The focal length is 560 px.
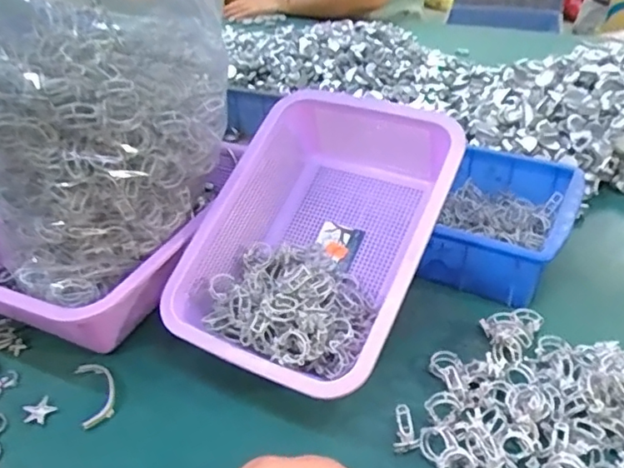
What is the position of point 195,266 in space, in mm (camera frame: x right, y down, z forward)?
(-103, 29, 493)

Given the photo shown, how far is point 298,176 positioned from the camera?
0.570 metres

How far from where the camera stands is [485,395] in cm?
43.5

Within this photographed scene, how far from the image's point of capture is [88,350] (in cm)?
49.2

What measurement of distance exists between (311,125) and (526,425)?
32.2 centimetres

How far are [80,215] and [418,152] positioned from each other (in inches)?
11.99

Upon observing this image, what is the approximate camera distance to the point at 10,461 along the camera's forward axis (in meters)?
0.418

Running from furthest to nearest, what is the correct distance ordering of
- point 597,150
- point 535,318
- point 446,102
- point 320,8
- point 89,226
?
point 320,8, point 446,102, point 597,150, point 535,318, point 89,226

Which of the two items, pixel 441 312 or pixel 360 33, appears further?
pixel 360 33

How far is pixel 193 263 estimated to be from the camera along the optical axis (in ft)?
1.620

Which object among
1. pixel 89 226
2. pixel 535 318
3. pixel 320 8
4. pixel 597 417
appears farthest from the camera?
pixel 320 8

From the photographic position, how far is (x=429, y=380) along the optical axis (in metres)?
0.469

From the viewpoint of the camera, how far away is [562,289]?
21.69 inches

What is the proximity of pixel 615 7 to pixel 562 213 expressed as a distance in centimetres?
228.3

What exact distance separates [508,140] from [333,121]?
29.4 centimetres

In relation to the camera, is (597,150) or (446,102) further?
(446,102)

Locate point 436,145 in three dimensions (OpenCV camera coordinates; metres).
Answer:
(0.114, -0.081, 0.509)

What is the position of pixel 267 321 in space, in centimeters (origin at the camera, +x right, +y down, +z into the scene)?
(-3.4, 6.7, 42.9)

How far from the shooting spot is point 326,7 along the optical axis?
45.47 inches

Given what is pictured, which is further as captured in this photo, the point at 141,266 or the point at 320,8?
the point at 320,8

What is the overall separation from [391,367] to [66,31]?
0.358 metres

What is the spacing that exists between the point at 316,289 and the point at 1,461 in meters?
0.269

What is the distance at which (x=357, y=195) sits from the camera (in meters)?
0.568
